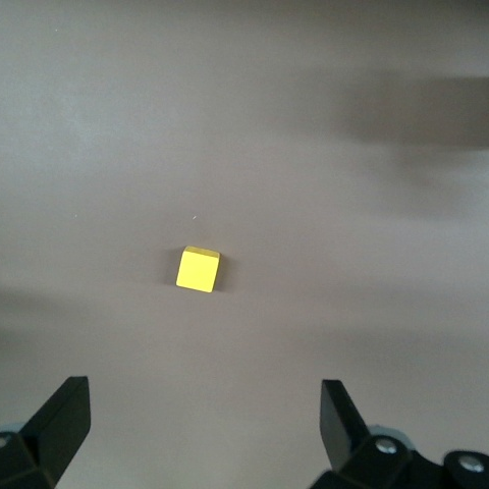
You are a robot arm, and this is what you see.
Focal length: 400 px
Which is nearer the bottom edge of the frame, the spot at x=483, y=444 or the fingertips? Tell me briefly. The spot at x=483, y=444 is closer to the bottom edge than the fingertips.
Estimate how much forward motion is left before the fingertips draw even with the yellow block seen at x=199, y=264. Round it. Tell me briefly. The yellow block seen at x=199, y=264 is 15 in ahead.
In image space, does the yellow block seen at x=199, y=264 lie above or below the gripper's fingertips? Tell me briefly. The yellow block seen at x=199, y=264 appears above the gripper's fingertips in the camera image.
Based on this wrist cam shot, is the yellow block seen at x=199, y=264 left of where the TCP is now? yes
